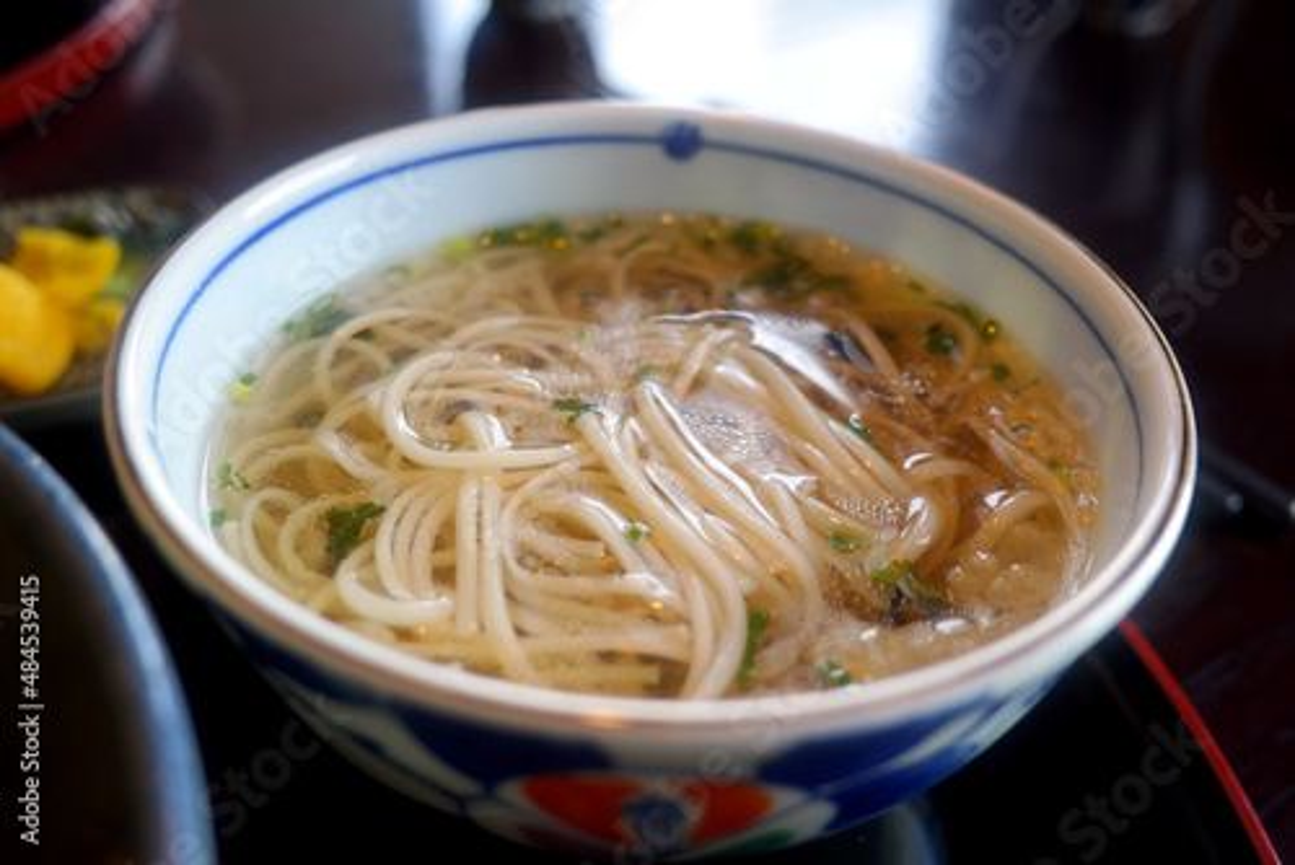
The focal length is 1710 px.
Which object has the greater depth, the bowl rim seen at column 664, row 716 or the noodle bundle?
The noodle bundle.
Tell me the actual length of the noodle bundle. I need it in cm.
14.2 centimeters.
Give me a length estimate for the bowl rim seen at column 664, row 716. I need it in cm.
13.1 centimeters.
